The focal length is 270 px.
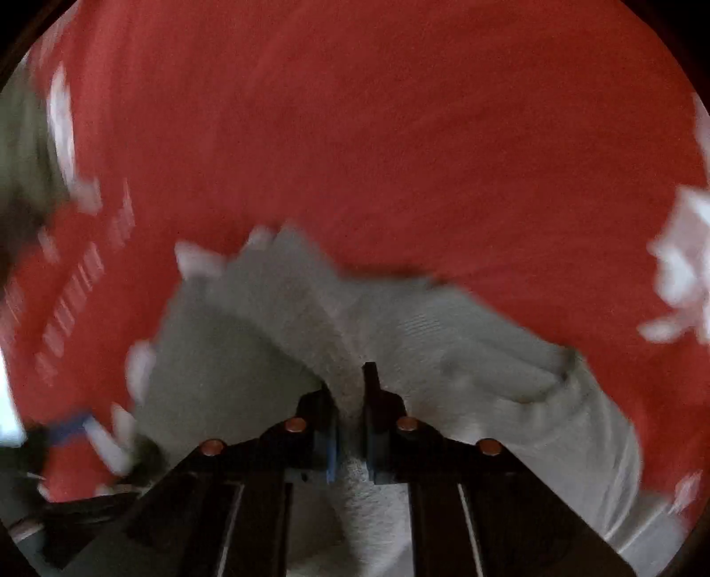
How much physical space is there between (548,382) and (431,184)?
0.586 feet

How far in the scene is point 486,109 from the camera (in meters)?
0.093

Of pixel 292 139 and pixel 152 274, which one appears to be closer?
pixel 292 139

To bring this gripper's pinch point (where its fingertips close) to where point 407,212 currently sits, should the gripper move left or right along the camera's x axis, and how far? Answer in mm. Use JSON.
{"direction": "right", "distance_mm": 37}

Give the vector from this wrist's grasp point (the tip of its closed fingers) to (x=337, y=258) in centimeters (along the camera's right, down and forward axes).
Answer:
(-1.2, -7.6, 11.0)

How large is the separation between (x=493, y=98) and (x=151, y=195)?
37.9 cm

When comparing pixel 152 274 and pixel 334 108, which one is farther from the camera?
pixel 152 274

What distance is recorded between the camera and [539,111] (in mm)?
79

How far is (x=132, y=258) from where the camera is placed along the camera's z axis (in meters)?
0.260

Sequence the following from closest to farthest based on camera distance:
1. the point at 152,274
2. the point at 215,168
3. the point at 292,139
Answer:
the point at 292,139
the point at 215,168
the point at 152,274

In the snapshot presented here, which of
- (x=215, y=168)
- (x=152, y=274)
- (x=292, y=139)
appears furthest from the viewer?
(x=152, y=274)

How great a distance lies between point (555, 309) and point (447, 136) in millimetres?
159

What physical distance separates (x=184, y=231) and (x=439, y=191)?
0.901 feet

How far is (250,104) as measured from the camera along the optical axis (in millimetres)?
133

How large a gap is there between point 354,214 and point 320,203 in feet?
0.090

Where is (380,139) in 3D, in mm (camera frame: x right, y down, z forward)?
(18, -92, 132)

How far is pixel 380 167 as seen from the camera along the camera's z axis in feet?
0.488

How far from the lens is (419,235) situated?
183mm

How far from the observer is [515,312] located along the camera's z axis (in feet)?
0.659

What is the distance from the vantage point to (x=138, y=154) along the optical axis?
0.206 m

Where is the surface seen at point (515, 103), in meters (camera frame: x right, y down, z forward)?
(0.078, -0.094, 0.083)

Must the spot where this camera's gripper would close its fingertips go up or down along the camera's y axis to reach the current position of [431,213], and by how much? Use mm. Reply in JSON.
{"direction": "up", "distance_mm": 94}

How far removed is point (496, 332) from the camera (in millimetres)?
197

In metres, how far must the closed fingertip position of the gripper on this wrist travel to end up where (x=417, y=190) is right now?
0.115

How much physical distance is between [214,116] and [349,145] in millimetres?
109

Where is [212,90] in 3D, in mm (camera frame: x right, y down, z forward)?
(-95, -149, 128)

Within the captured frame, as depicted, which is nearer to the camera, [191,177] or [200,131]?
[200,131]
